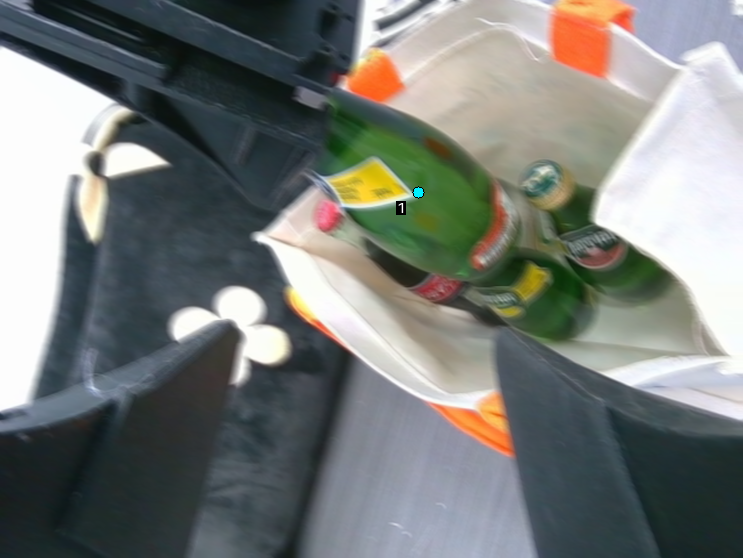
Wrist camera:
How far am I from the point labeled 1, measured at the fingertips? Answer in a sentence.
The separation between the fingertips and the point labeled 1 measures 8.5 cm.
